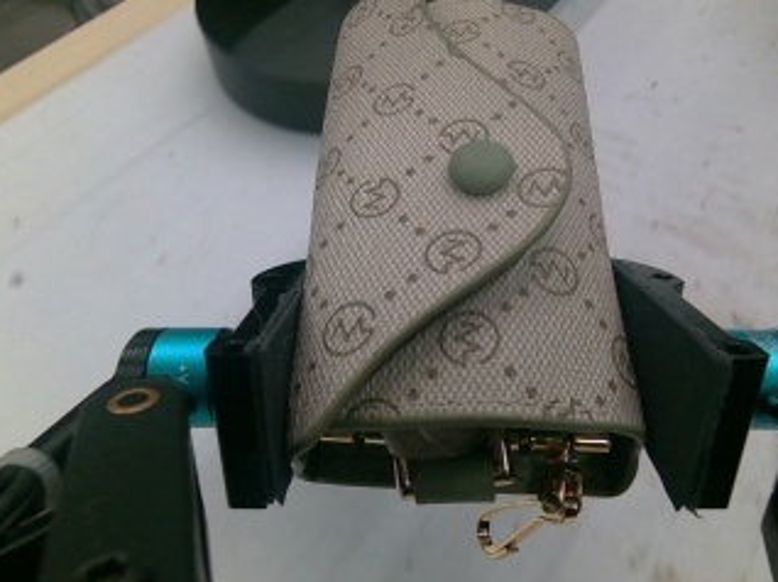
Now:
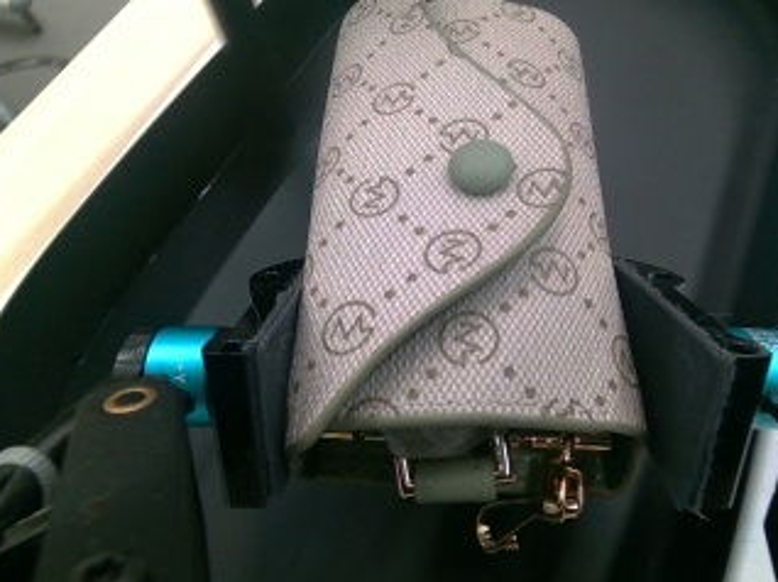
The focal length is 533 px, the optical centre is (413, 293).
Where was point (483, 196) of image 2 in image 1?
moved
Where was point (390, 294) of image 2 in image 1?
moved
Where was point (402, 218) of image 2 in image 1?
moved
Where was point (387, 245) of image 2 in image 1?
moved
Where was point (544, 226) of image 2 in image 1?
moved
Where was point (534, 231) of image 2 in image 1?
moved
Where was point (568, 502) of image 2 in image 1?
on the gripper
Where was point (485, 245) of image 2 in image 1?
moved
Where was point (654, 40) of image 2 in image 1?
out of view
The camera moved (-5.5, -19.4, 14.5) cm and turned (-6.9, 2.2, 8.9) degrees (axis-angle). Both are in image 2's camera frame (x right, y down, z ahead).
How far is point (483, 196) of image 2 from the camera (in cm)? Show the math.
In image 1: it moved, so can't triangulate
Depth ≈ 8.6 cm
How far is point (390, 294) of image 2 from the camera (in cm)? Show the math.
In image 1: it moved, so can't triangulate
Depth ≈ 8.0 cm
